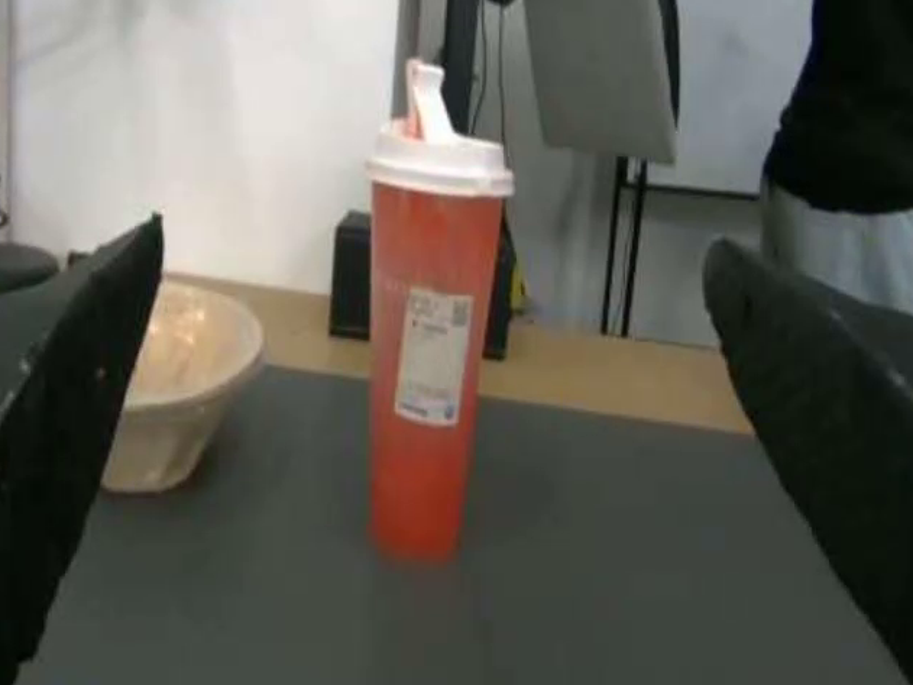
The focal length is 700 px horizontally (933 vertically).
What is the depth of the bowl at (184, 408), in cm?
53.8
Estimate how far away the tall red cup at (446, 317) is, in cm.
40.4
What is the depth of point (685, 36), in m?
2.74
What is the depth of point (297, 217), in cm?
95.4
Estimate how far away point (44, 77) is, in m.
0.97
